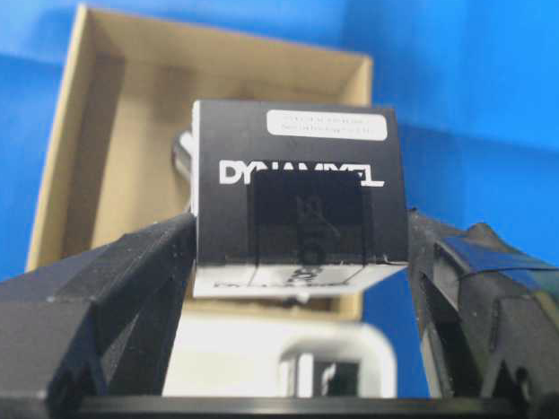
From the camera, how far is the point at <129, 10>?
0.486m.

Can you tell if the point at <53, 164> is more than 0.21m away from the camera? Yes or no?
Yes.

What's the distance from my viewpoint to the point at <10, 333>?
0.083m.

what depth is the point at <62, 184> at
0.417m.

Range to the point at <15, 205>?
0.434m.

